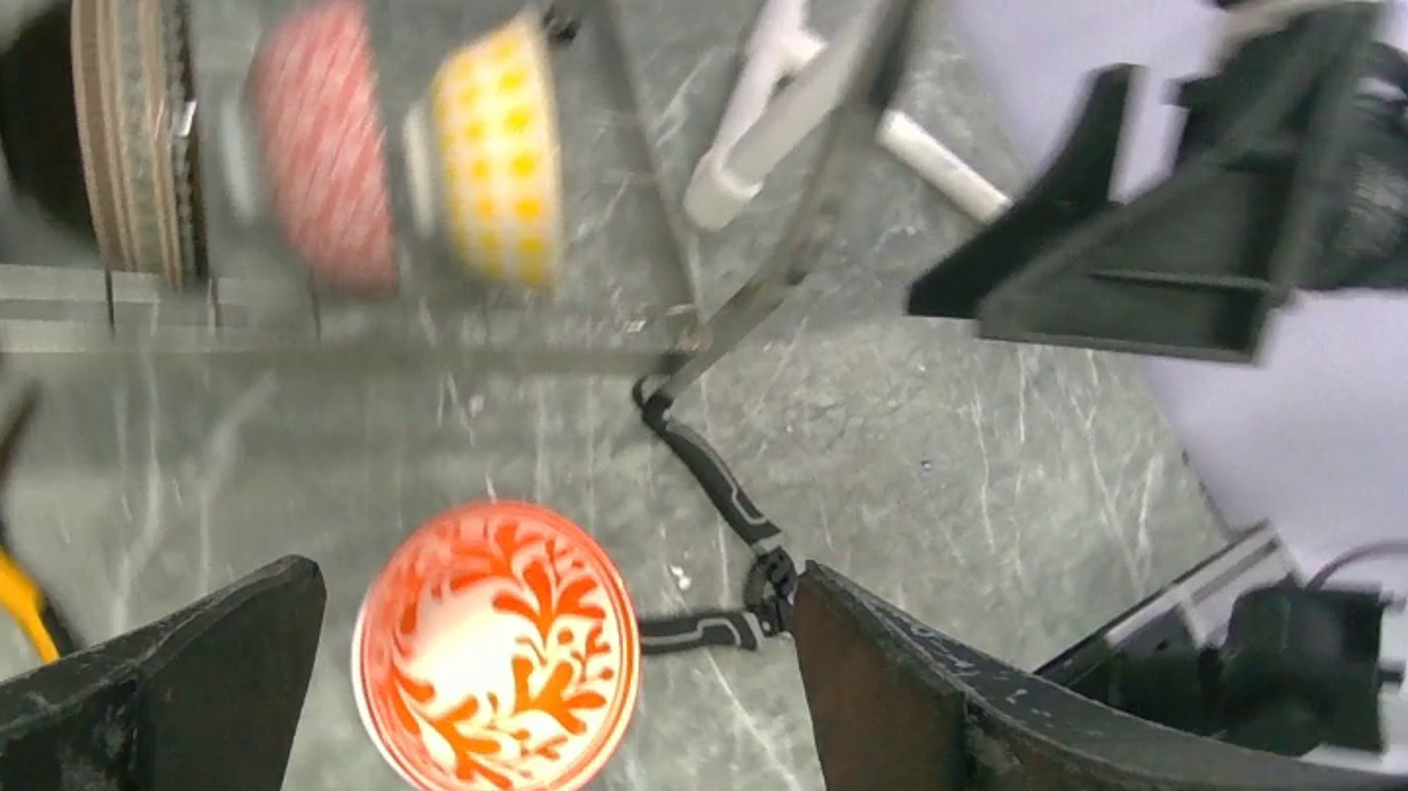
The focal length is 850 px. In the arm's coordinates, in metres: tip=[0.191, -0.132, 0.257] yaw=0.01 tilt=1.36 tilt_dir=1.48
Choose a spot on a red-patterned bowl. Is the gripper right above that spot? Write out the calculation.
Red-patterned bowl: pixel (312, 69)
Going straight down, the gripper lands at: (372, 721)
Gap right in the picture ≈ -0.060 m
Gap up in the picture ≈ 0.201 m
Picture right, in the arm's axes = (cos(yaw), sin(yaw)) = (cos(0.01), sin(0.01)) = (1.000, 0.010)
Picture up, in the arm's axes = (-sin(yaw), cos(yaw)) = (-0.010, 1.000)
Move = gap right × picture right + gap up × picture up = -0.060 × (1.000, 0.010) + 0.201 × (-0.010, 1.000) = (-0.062, 0.200) m
Goal = tip + move = (0.191, -0.132) + (-0.062, 0.200) = (0.129, 0.068) m
Distance to move = √((-0.062)² + 0.200²) = 0.209 m
Lined up (within 0.02 m)? 0.209 ≥ 0.02, so no
